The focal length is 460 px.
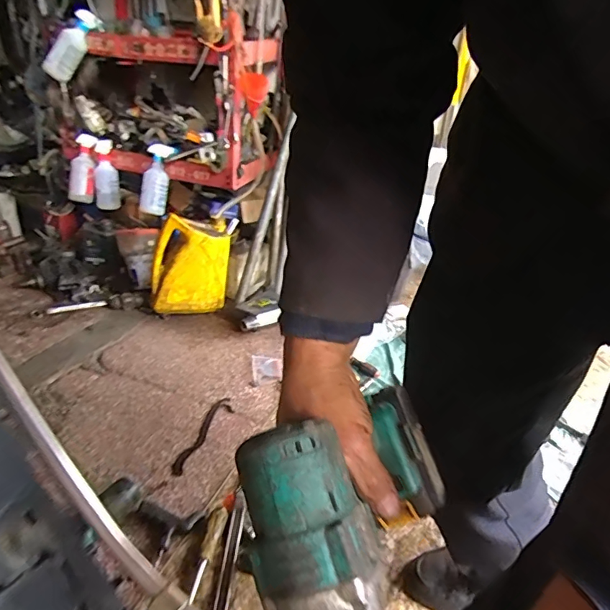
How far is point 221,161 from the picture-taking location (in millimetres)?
1559

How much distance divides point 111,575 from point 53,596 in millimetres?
400

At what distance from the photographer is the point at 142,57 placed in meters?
1.465

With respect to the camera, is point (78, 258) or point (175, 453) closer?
point (175, 453)

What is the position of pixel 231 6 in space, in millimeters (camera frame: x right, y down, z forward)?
(-194, -786, 1260)

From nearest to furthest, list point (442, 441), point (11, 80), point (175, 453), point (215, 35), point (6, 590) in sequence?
point (6, 590), point (442, 441), point (175, 453), point (215, 35), point (11, 80)

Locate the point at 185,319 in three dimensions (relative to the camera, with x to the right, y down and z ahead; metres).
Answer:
(-0.383, 0.051, 1.475)

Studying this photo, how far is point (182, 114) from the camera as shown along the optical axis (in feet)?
5.977

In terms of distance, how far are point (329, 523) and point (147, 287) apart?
1481mm

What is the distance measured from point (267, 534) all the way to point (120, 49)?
5.376 feet

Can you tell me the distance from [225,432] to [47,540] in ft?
2.095

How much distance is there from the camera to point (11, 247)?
166.3 centimetres

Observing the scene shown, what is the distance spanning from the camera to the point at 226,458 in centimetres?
95.3

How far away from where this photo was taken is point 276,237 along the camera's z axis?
165.3 centimetres

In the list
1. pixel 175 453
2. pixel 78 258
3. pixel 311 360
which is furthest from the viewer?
pixel 78 258

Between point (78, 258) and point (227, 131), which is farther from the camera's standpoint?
point (78, 258)

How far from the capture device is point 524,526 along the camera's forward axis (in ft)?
1.815

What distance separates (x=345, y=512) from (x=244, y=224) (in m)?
1.549

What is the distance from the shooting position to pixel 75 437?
96.9 centimetres

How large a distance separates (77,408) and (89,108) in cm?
113.7

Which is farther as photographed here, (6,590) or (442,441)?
(442,441)

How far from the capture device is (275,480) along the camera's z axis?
0.220 m

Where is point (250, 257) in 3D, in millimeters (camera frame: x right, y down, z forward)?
(-182, -153, 1541)
